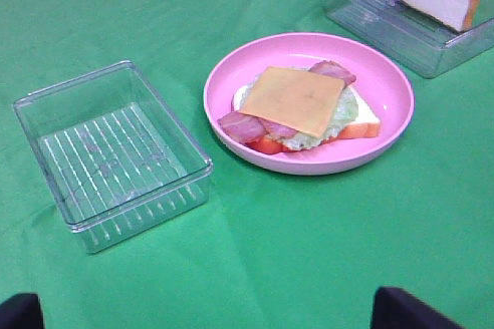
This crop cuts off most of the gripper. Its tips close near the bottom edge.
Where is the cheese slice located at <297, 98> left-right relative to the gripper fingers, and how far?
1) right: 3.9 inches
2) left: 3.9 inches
1
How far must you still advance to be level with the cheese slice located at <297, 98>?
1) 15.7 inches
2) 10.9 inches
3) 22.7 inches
1
